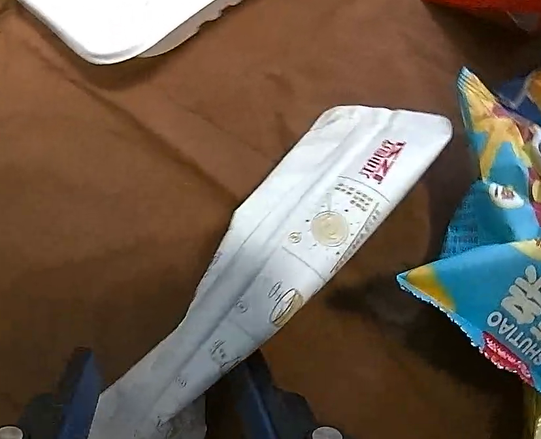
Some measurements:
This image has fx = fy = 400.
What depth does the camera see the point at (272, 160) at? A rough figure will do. approx. 13 cm
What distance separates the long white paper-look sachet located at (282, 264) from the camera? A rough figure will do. approx. 10 cm
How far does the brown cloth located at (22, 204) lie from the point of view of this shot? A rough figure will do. approx. 14 cm
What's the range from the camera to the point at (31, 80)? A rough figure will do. approx. 17 cm
